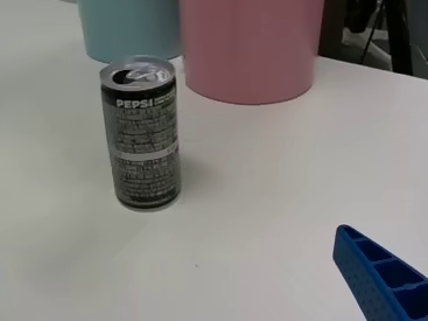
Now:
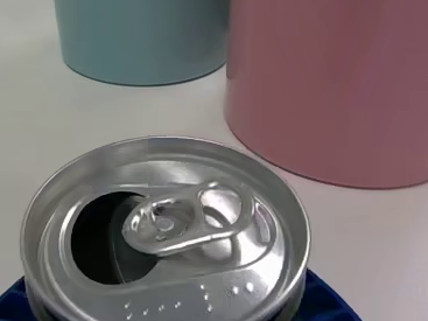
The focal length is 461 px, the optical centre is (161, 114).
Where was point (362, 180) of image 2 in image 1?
[252, 99]
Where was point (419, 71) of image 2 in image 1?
[268, 39]
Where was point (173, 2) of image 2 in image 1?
[152, 13]
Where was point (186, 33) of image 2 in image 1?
[161, 31]
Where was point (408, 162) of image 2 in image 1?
[275, 88]
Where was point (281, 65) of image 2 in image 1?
[205, 42]
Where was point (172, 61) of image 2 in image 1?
[154, 48]
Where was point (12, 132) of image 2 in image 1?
[64, 91]
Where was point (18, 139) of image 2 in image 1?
[68, 94]
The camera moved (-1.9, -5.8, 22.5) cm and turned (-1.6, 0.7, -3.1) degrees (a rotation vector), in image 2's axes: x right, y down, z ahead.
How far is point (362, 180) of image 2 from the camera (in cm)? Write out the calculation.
Match in image 1: (252, 99)
Lens distortion: small
Corrected for the turn = (252, 99) rotated by (1.6, -0.7, 3.1) degrees = (247, 91)
Disparity in x = 247 - 362 = -115 px
Pixels from centre = 247 - 161 = 86 px
Depth = (focal length × move right - pixels from centre × move ahead) / disparity = (461 × (-1.9) - 86 × 22.5) / (-115) = (-875.9 - 1935) / (-115) = -2810.9 / (-115) = 24.4 cm
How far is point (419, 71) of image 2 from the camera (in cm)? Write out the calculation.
Match in image 1: (268, 39)
Lens distortion: small
Corrected for the turn = (268, 39) rotated by (1.6, -0.7, 3.1) degrees = (267, 32)
Disparity in x = 267 - 419 = -152 px
Pixels from centre = 267 - 161 = 106 px
Depth = (focal length × move right - pixels from centre × move ahead) / disparity = (461 × (-1.9) - 106 × 22.5) / (-152) = (-875.9 - 2385) / (-152) = -3260.9 / (-152) = 21.5 cm
